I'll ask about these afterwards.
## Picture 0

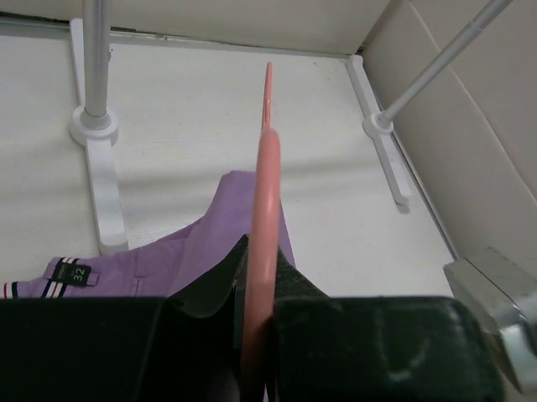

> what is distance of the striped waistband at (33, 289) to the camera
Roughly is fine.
34 centimetres
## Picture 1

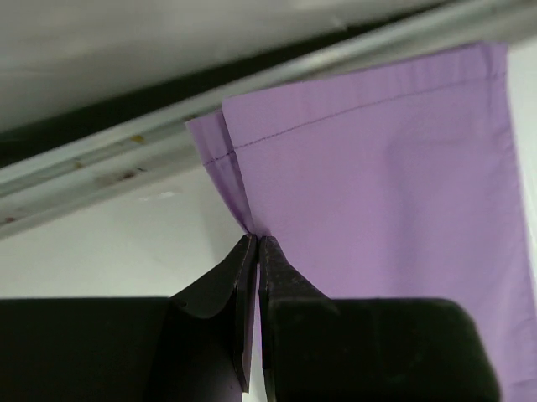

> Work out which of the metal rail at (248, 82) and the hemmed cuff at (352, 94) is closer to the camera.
The hemmed cuff
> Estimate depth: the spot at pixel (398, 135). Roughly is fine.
16 centimetres
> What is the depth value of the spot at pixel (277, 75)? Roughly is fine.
24 centimetres
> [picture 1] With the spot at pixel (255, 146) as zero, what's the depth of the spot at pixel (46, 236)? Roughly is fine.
6 centimetres
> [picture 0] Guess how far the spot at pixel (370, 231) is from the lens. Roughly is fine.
57 centimetres
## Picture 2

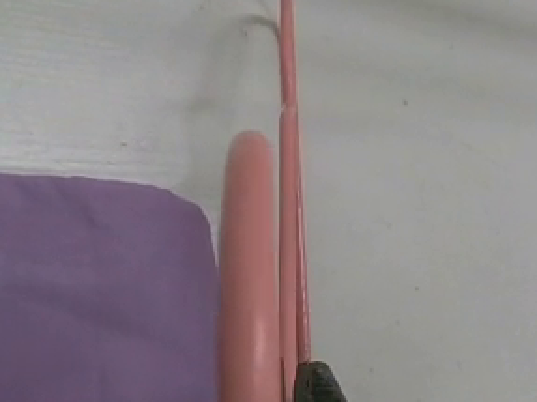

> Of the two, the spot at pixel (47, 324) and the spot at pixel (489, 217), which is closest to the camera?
The spot at pixel (47, 324)
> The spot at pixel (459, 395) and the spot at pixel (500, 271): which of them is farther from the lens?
The spot at pixel (500, 271)
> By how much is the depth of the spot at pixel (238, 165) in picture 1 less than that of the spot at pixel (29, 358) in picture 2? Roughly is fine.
5 centimetres
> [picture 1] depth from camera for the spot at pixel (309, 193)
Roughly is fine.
15 centimetres
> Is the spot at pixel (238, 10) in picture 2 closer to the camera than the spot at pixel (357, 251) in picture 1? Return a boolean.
False
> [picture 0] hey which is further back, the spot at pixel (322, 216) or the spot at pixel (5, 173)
The spot at pixel (322, 216)
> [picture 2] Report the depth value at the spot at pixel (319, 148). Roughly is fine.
29 centimetres
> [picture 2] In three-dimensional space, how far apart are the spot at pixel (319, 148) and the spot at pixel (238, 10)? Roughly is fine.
6 centimetres
